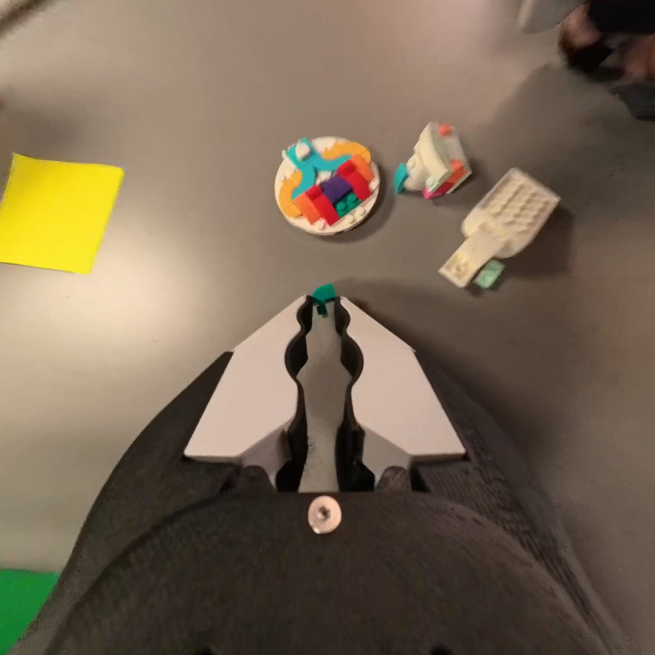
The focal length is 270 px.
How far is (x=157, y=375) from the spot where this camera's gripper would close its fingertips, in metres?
0.111

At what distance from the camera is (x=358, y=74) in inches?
7.67

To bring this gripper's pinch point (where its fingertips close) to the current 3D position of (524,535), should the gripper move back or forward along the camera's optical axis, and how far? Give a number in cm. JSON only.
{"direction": "back", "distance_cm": 10.1}

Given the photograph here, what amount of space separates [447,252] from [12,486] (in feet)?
0.938

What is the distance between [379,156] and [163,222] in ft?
0.489

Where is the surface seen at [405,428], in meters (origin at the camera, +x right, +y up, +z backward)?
(0.020, -0.026, -0.070)

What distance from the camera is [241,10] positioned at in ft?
0.690

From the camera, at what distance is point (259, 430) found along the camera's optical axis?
0.228 feet

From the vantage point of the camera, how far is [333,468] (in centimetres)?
14.9

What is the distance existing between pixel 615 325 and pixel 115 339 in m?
0.293

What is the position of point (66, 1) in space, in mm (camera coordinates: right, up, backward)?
(-210, 262, -221)

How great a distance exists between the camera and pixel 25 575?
144 mm

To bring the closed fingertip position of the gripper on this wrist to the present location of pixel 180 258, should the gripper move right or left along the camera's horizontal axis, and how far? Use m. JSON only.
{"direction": "left", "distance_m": 0.095}

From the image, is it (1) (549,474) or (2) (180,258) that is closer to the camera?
(1) (549,474)

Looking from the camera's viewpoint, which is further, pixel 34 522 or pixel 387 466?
pixel 34 522

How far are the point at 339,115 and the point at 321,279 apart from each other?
0.119 metres

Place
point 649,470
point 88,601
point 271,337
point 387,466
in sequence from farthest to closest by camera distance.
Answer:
point 649,470 → point 271,337 → point 387,466 → point 88,601

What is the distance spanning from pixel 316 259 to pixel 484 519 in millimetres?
148

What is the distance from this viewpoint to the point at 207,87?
0.199 meters

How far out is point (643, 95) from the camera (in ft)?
0.573

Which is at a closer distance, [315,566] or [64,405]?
[315,566]

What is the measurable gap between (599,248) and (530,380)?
9.2cm

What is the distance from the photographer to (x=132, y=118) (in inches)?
7.77

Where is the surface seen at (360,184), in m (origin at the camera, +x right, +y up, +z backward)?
(0.019, 0.085, -0.162)

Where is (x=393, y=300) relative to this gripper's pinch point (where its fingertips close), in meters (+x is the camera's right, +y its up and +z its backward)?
(0.039, 0.001, -0.013)

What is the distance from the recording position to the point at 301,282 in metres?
0.170

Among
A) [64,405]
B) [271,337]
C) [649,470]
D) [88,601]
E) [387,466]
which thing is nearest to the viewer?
[88,601]
